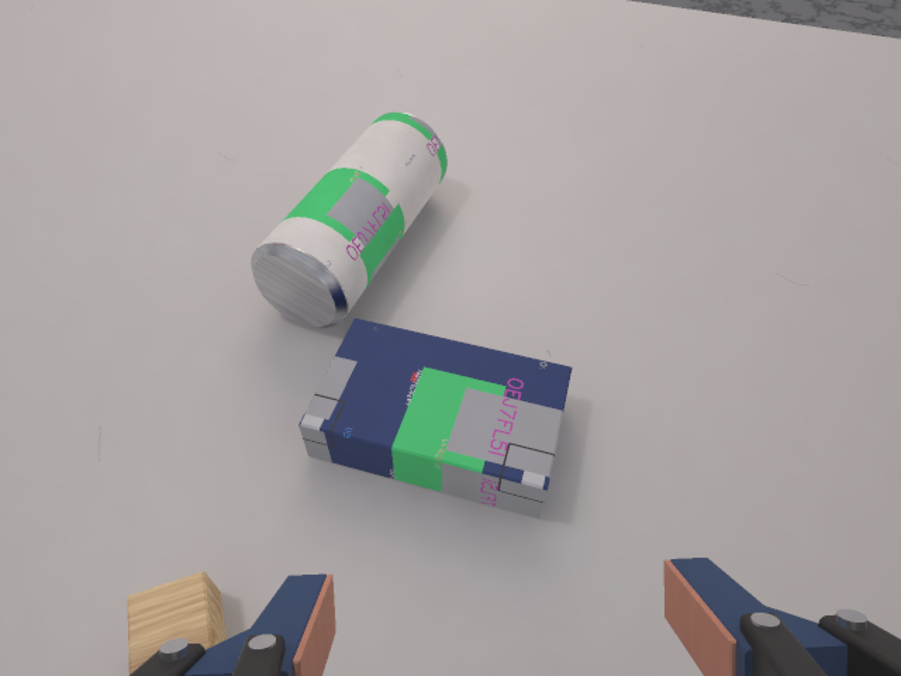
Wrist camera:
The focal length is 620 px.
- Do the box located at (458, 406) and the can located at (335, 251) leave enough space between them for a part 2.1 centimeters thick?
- No.
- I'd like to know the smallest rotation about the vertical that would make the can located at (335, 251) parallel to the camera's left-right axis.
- 68°.
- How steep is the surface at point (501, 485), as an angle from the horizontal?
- 89°.
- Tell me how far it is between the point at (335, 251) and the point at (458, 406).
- 9.5 centimeters.
